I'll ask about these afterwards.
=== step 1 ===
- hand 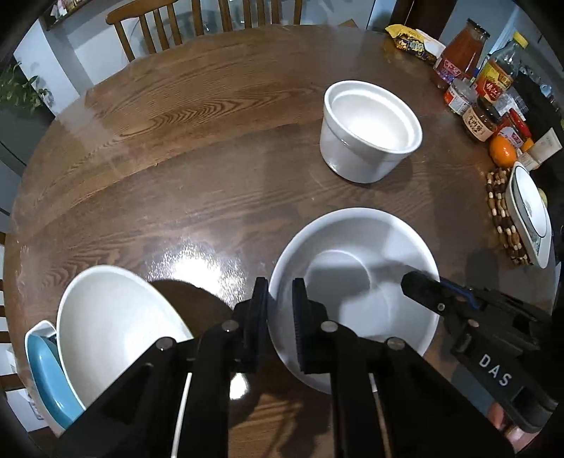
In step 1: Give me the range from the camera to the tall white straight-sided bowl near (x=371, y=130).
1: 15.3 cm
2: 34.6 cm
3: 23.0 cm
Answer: 1
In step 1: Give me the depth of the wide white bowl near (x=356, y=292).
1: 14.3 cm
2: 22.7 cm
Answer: 1
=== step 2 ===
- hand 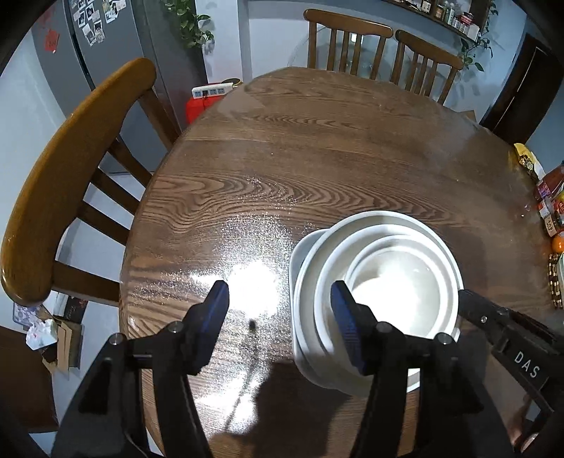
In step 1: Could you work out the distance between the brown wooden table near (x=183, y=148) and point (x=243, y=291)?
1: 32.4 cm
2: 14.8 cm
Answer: 2
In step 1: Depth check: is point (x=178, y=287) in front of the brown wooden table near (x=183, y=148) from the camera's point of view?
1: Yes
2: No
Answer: 1
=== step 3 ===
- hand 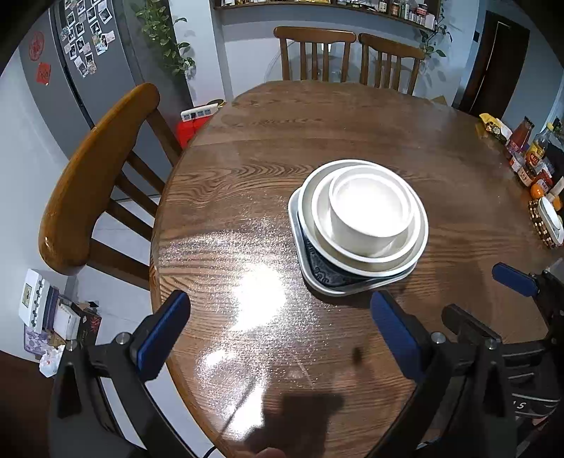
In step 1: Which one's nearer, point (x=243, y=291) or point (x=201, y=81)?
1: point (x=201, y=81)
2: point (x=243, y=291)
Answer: 2
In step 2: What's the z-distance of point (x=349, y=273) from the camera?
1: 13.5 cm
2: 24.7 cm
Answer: 1
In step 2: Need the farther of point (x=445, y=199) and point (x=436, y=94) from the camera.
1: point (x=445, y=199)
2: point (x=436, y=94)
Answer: 2
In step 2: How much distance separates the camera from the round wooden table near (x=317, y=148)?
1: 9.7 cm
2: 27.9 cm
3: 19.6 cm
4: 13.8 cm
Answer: 2
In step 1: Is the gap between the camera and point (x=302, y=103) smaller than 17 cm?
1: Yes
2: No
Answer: 2
